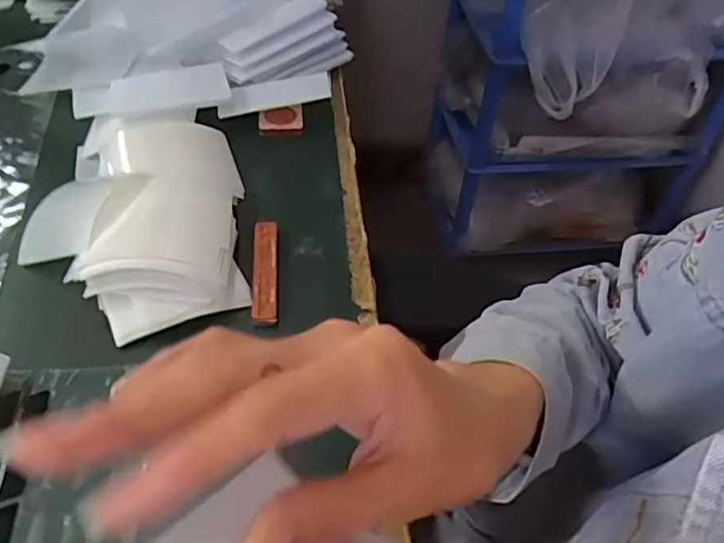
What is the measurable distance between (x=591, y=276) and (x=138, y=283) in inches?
9.63

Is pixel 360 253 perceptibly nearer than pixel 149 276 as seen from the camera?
No

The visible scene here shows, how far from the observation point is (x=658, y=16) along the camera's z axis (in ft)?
3.062

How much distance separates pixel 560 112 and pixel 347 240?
0.679 m

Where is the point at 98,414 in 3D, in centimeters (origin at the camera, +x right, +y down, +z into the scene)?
(-6.2, 3.4, 14.6)

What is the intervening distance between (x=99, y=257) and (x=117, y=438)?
17.7 cm

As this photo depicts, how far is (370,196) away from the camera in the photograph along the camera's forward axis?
1.480m

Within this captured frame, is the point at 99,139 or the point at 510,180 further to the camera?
the point at 510,180

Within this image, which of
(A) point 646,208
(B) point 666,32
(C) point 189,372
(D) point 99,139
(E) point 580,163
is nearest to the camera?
(C) point 189,372

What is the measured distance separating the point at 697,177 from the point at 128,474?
1.272 metres

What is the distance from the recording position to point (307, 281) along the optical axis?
0.332 metres

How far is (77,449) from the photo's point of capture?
14.1 centimetres

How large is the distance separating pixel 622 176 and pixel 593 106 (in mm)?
189

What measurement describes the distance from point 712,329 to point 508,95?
842 mm

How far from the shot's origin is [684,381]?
0.273m

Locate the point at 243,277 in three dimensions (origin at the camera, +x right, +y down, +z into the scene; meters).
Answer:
(-0.063, 0.003, 0.328)

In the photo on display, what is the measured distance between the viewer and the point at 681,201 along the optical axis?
123.6 centimetres

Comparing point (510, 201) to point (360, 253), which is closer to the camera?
point (360, 253)

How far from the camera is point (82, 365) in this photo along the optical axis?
0.966 ft

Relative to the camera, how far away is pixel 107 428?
0.145 metres

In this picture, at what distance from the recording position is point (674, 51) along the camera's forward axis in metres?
0.944

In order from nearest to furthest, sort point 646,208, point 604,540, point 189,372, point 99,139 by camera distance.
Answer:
point 189,372 < point 604,540 < point 99,139 < point 646,208

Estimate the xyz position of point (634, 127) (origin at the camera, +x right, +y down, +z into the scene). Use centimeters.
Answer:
(44.8, -23.8, 104.5)
